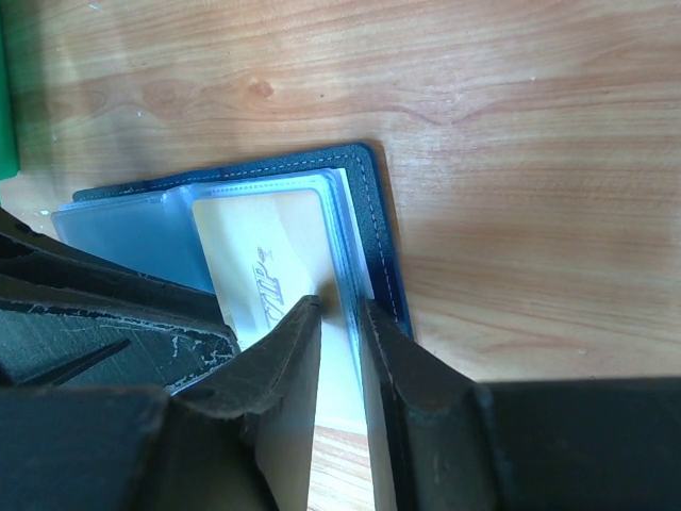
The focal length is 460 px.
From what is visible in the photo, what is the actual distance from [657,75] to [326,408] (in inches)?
5.70

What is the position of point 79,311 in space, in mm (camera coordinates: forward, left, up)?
(137, 78, -17)

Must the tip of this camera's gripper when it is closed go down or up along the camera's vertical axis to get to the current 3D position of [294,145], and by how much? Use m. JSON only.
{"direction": "up", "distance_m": 0.052}

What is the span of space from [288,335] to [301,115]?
0.070 m

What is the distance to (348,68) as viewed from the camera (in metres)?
0.125

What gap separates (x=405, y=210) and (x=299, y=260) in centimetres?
4.0

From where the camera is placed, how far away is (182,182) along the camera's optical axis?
6.83 inches

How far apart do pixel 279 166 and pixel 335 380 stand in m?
0.078

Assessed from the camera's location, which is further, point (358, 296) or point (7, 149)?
point (7, 149)

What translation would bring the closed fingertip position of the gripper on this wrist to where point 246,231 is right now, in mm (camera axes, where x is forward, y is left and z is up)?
(7, 28, 25)

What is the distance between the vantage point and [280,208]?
0.477 ft

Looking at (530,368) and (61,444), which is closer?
(61,444)

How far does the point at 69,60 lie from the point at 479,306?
189 millimetres

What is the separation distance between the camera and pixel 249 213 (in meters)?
0.153

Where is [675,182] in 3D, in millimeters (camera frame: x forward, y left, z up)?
(96, -72, 16)

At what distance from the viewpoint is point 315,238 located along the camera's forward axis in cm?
14.3

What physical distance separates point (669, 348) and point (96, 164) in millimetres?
224

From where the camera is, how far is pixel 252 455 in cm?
5.2

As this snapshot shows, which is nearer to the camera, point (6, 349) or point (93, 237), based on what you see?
point (6, 349)

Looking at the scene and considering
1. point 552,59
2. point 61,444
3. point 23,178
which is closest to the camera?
point 61,444

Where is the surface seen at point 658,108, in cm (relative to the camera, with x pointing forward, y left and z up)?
(9.3, -6.6, 3.0)

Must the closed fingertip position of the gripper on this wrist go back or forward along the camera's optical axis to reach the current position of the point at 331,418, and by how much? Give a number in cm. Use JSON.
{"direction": "forward", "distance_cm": 2.8}

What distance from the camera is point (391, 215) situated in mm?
136

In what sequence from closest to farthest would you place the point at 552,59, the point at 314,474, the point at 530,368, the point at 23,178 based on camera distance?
1. the point at 552,59
2. the point at 530,368
3. the point at 314,474
4. the point at 23,178

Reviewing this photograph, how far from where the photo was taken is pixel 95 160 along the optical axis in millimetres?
206

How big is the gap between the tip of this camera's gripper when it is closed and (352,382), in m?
0.031

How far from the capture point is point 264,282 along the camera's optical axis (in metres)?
0.163
